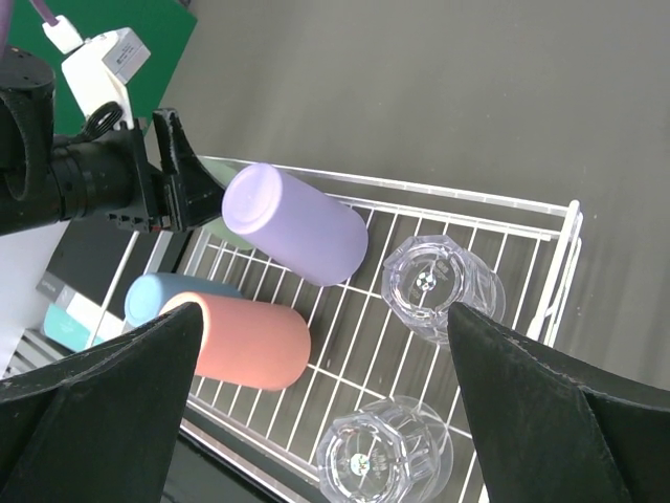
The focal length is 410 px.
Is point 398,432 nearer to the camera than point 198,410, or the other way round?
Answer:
Point 398,432.
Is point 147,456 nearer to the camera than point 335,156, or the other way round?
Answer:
Point 147,456.
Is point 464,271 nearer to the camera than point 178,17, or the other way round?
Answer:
Point 464,271.
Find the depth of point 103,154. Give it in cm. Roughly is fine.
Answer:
31 cm.
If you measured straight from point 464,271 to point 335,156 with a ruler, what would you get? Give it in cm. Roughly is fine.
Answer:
29 cm.
